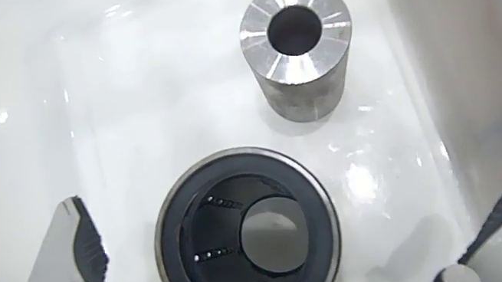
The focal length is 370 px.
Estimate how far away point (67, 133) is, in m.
0.185
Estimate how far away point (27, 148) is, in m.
0.185
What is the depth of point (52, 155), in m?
0.183
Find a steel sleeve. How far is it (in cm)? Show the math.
Position in the image: (298, 51)
Opposite edges: (240, 42), (347, 56)
Size in the image = √((347 − 240)² + (56 − 42)²) = 108 px
Real size ≈ 3.7 cm
Distance = focal length × real size / size in the image = 370 × 3.7 / 108 = 12.7 cm
